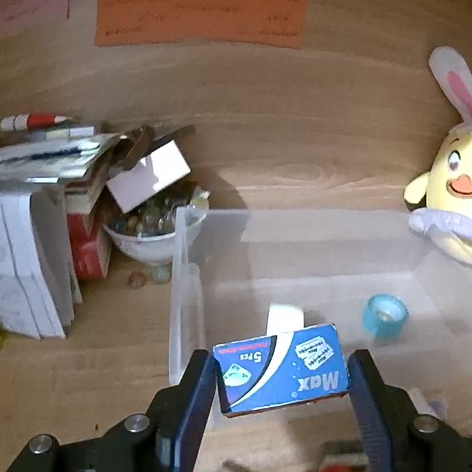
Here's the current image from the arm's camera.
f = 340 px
**Right or left: which direction should I push the blue tape roll at pixel (385, 316) to widen its gap from the photo's centre line? Answer in JSON.**
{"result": "right"}

**If an object sitting exactly at the photo's centre swapped places with the blue tape roll at pixel (385, 316), which way would that object move, left or right? Answer in JSON.**
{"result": "right"}

